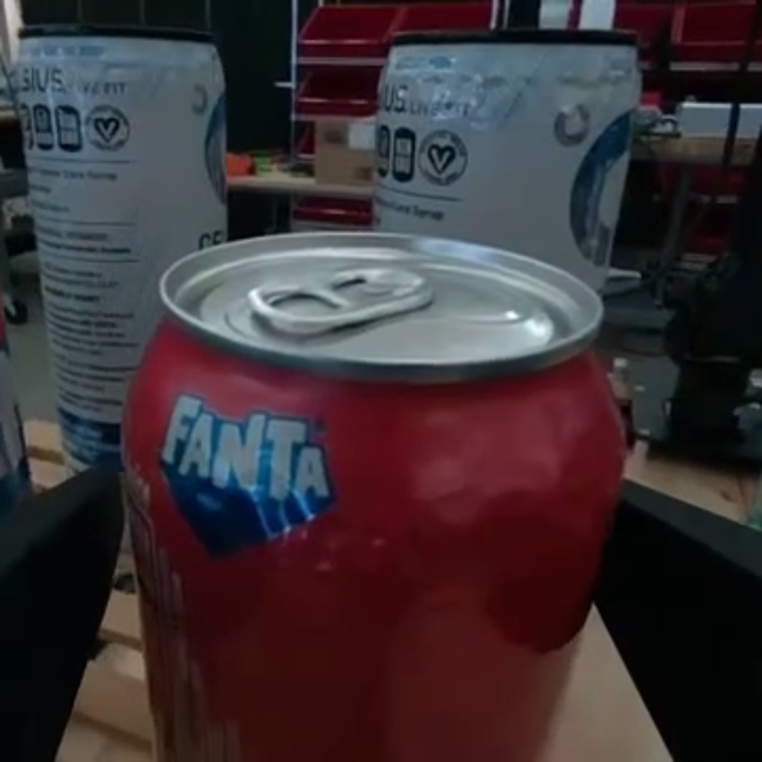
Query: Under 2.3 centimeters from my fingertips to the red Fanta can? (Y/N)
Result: N
